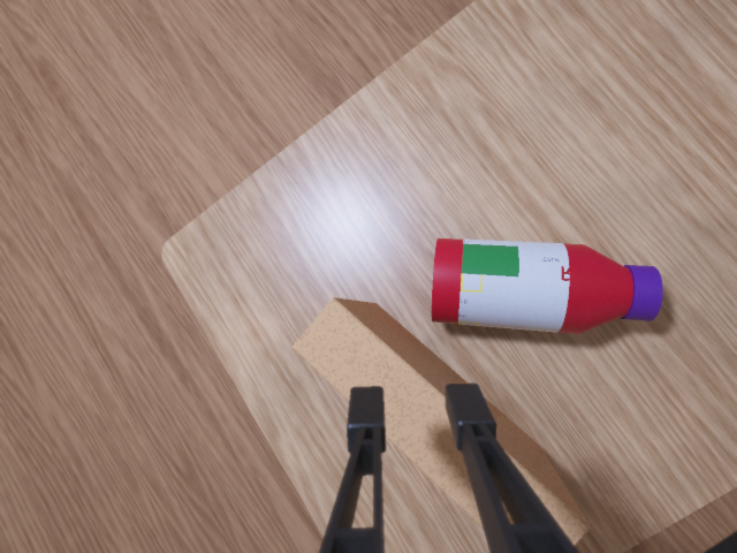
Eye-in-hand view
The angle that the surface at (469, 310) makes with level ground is 43°.
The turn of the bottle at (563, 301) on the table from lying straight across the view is 5°.
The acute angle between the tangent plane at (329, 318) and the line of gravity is 90°.
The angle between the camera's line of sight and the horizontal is 78°.
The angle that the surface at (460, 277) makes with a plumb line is 88°.
